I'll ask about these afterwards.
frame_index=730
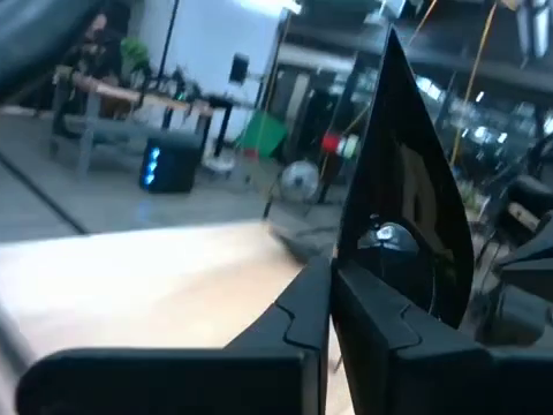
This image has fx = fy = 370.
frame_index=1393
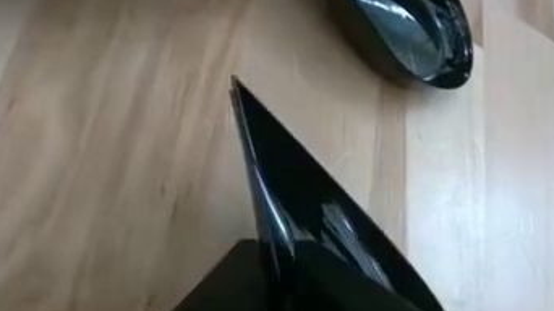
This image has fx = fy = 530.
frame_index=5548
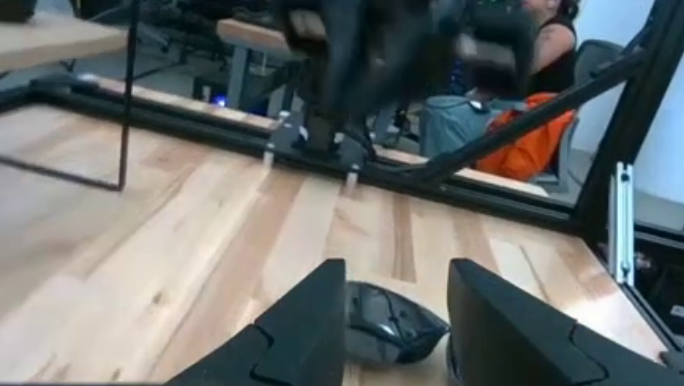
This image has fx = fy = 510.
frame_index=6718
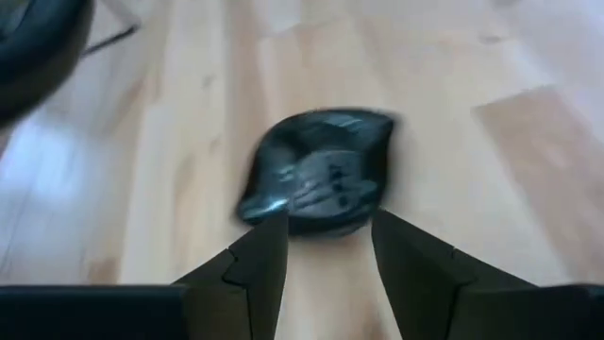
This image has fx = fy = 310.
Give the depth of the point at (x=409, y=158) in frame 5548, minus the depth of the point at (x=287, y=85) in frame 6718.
0.54 meters
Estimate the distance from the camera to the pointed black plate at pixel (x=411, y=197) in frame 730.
0.12 meters
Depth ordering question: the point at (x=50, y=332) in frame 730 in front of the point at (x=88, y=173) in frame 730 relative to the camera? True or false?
True
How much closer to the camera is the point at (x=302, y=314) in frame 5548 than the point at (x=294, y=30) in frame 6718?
0.21 meters
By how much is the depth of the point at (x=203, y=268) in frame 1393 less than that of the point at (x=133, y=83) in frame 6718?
0.23 meters
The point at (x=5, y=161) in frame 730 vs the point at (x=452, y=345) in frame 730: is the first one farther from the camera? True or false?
True
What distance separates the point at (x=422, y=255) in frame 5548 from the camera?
0.52 meters
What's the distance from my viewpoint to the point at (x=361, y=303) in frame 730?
0.07 meters
